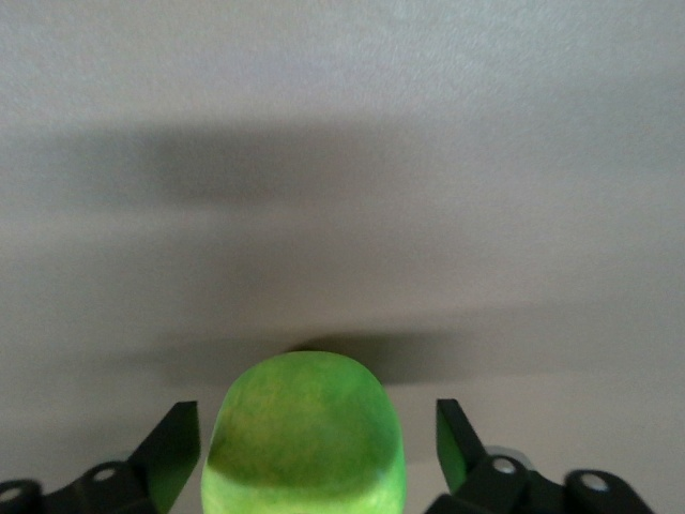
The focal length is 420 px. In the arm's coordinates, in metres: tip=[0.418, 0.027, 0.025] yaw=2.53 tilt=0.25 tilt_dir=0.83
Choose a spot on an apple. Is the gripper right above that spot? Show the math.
Apple: pixel (306, 434)
Going straight down, the gripper lands at: (317, 409)
Gap right in the picture ≈ -0.001 m
Gap up in the picture ≈ 0.014 m (as if seen from straight overhead; perspective puts the point's pixel below the landing spot)
Picture right, in the arm's axes = (cos(yaw), sin(yaw)) = (cos(2.53), sin(2.53)) = (-0.819, 0.574)
Picture up, in the arm's axes = (-sin(yaw), cos(yaw)) = (-0.574, -0.819)
Move = gap right · picture right + gap up · picture up = -0.001 · (-0.819, 0.574) + 0.014 · (-0.574, -0.819) = (-0.007, -0.012) m
Target = tip + move = (0.418, 0.027) + (-0.007, -0.012) = (0.411, 0.015) m
Length of the move = √((-0.007)² + (-0.012)²) = 0.014 m
Lined up (within 0.02 m)? 0.014 < 0.02, so yes
